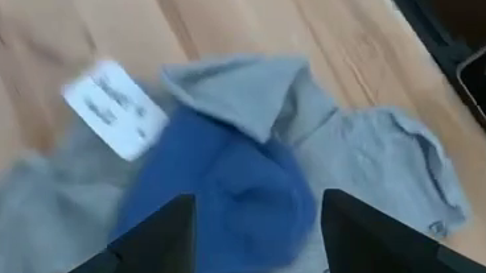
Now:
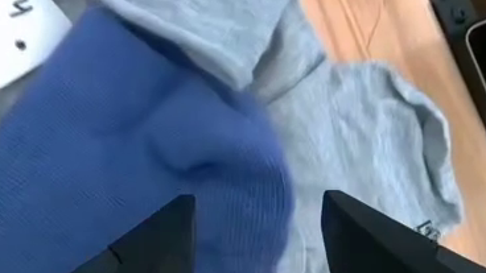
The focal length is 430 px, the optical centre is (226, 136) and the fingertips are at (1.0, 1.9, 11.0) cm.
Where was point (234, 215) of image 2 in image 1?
[268, 219]
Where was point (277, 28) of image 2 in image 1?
[292, 98]
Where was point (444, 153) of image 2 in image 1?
[440, 169]
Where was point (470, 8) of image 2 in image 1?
[466, 50]
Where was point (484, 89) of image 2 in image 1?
[481, 113]
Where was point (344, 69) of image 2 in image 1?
[354, 115]
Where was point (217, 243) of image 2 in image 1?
[258, 243]
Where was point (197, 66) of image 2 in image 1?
[239, 131]
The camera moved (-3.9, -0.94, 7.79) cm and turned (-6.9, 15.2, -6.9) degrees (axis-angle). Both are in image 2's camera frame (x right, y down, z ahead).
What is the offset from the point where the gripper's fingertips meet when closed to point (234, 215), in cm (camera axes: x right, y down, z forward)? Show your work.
In image 1: (268, 219)
Lens distortion: small
With the camera's turn undone = (268, 219) rotated by (6.9, -15.2, 6.9) degrees = (146, 164)
Parallax in x = 146 − 234 = -88 px
Pixels from centre = 146 − 226 = -80 px
Depth = (focal length × move right − pixels from centre × move ahead) / parallax = (430 × (-3.9) − (-80) × 7.79) / (-88) = (-1677 − (-623.2)) / (-88) = -1053.8 / (-88) = 12.0 cm
Right of the camera = (x − centre x) × depth / focal length = (234 − 226) × 12.0 / 430 = 0.2 cm
Down from the camera = (y − centre y) × depth / focal length = (215 − 136) × 12.0 / 430 = 2.2 cm
Offset = (right, down, depth) − fingertips = (0.2, 2.2, 12.0) − (1.0, 1.9, 11.0) = (-0.8, 0.3, 1.0) cm
Between the fingers? maybe
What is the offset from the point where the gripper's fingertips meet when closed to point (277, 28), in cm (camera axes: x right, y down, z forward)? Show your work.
In image 1: (292, 98)
Lens distortion: small
With the camera's turn undone = (292, 98) rotated by (6.9, -15.2, 6.9) degrees = (185, 47)
Parallax in x = 185 − 277 = -92 px
Pixels from centre = 185 − 226 = -41 px
Depth = (focal length × move right − pixels from centre × move ahead) / parallax = (430 × (-3.9) − (-41) × 7.79) / (-92) = (-1677 − (-319.39)) / (-92) = -1357.61 / (-92) = 14.8 cm
Right of the camera = (x − centre x) × depth / focal length = (277 − 226) × 14.8 / 430 = 1.8 cm
Down from the camera = (y − centre y) × depth / focal length = (28 − 136) × 14.8 / 430 = -3.7 cm
Offset = (right, down, depth) − fingertips = (1.8, -3.7, 14.8) − (1.0, 1.9, 11.0) = (0.8, -5.6, 3.8) cm
Between the fingers? no
